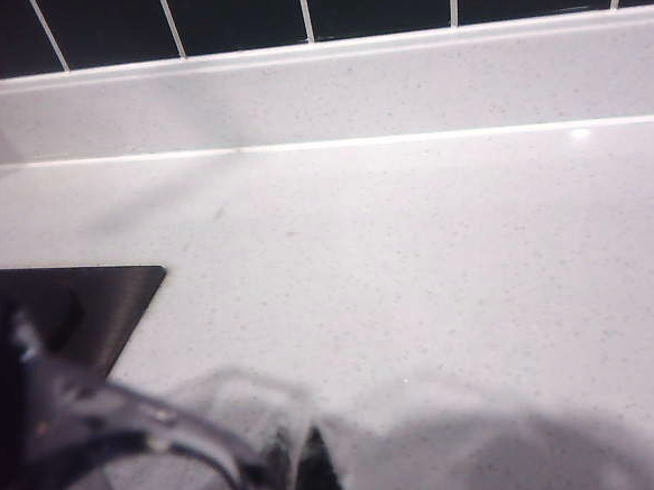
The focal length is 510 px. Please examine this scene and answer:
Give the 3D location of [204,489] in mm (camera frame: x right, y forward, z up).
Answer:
(-37, 156, -73)

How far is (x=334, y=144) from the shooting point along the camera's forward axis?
0.306 metres

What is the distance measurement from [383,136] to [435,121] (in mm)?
31

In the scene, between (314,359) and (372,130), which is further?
(372,130)

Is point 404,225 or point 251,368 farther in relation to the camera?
point 404,225

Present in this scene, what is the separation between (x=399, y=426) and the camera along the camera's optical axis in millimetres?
159

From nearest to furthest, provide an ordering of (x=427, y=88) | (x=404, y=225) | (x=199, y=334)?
(x=199, y=334), (x=404, y=225), (x=427, y=88)

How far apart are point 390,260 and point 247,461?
3.89 inches

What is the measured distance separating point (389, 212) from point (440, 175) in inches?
1.54

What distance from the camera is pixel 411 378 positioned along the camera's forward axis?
0.171 meters

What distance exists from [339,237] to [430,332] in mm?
71

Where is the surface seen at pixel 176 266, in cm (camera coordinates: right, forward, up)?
(-7.1, 24.3, -1.0)

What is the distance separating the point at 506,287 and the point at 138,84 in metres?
0.238

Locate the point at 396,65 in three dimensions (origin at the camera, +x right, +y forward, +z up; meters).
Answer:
(0.037, 0.270, 0.096)

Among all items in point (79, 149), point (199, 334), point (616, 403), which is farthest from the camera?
point (79, 149)

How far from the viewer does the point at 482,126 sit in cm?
28.3

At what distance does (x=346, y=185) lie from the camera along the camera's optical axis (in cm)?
27.1

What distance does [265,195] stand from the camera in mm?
277

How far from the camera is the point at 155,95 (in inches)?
12.07

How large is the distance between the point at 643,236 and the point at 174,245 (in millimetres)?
210

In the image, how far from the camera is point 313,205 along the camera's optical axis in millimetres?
262

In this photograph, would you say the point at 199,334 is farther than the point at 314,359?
Yes

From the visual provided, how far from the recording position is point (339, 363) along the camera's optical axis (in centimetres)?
18.2
